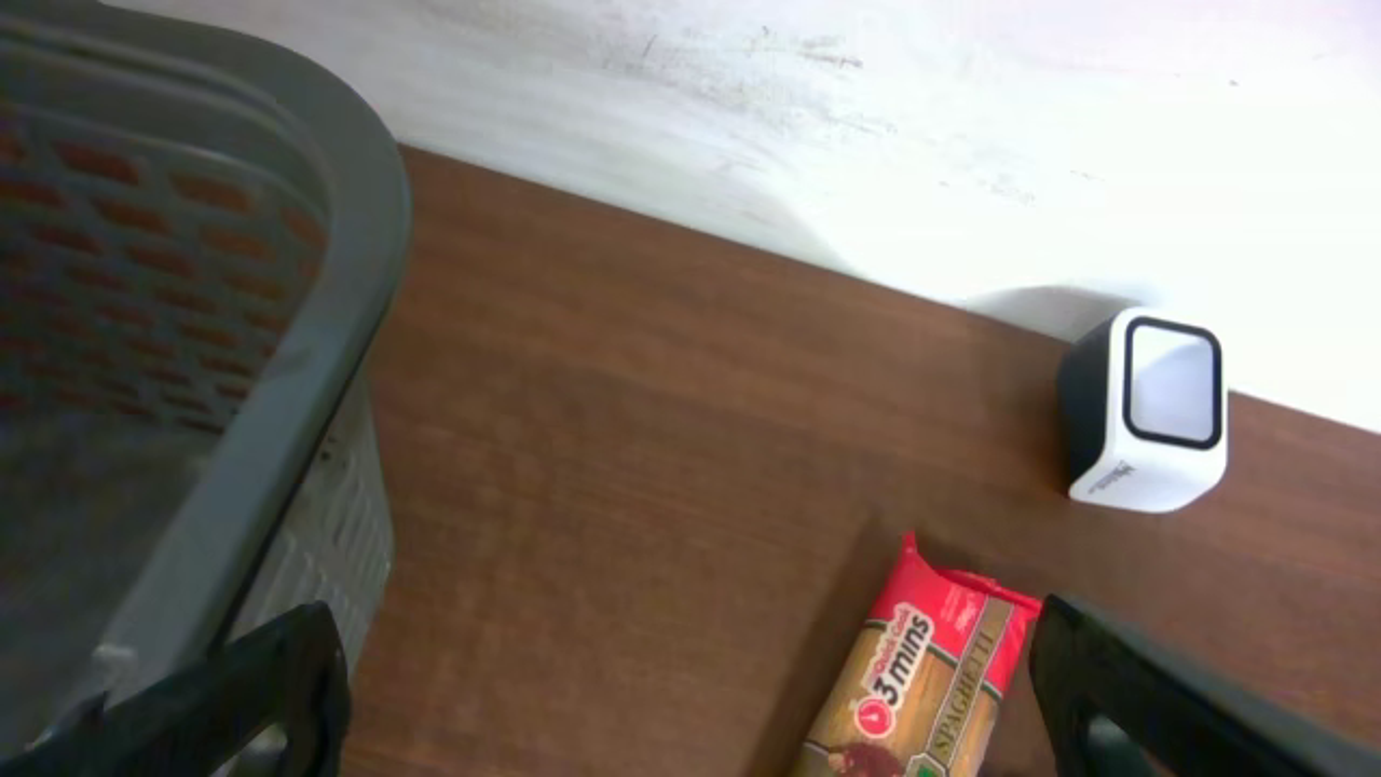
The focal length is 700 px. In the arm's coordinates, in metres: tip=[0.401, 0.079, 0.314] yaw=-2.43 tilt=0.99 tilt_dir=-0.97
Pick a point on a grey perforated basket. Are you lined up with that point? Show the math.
Grey perforated basket: pixel (203, 184)
Where the gripper would land if it went straight down: (584, 756)
Error right in the image ~ -0.149 m
Error up in the image ~ 0.155 m
Image right, in the arm's axes = (cos(yaw), sin(yaw)) = (cos(-2.43), sin(-2.43)) = (-0.757, -0.653)
Image up, in the arm's axes = (-sin(yaw), cos(yaw)) = (0.653, -0.757)
Move = error right * image right + error up * image up = -0.149 * (-0.757, -0.653) + 0.155 * (0.653, -0.757) = (0.214, -0.020) m
New position = tip + move = (0.401, 0.079) + (0.214, -0.020) = (0.615, 0.059) m
Length of the move = sqrt(0.214**2 + (-0.020)**2) = 0.215 m
Lined up (within 0.02 m)? 0.215 >= 0.02, so no
